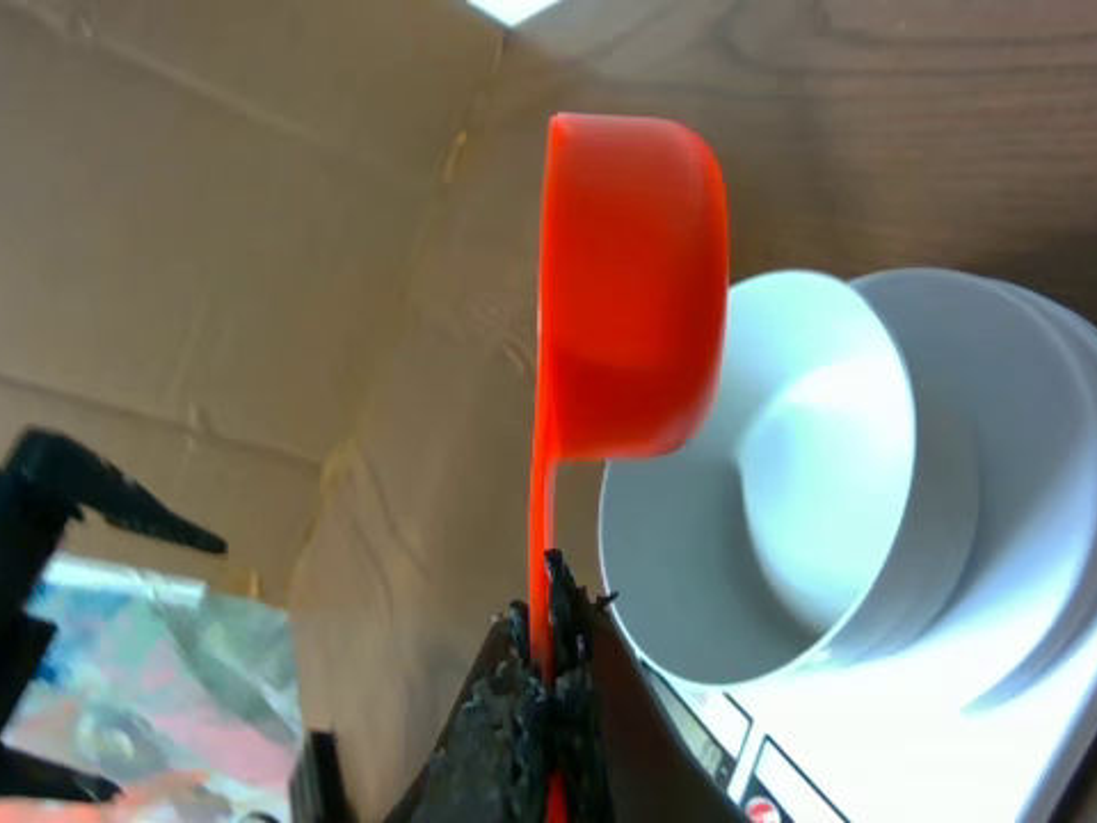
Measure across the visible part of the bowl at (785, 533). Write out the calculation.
True size ~ 10.5 cm
Edge pixels: (676, 675), (901, 356)
Size in the image = sqrt((901 - 676)**2 + (675 - 356)**2) = 390 px
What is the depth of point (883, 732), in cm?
20.9
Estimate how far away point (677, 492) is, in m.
0.262
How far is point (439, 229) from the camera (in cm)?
89.5
